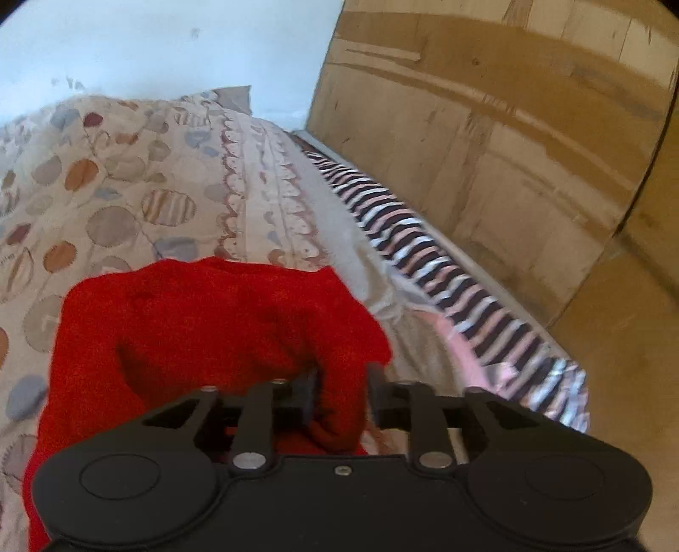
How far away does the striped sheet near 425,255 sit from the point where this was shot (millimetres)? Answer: Depth: 535 millimetres.
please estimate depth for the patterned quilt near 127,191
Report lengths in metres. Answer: Looks like 0.356 metres.
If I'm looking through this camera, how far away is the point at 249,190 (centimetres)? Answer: Maybe 46.0 centimetres.
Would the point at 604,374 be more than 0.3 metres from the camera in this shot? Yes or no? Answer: Yes
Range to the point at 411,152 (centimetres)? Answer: It's about 87.3 centimetres away.
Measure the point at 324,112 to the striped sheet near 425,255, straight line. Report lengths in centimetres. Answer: Best guess: 102.9 centimetres.
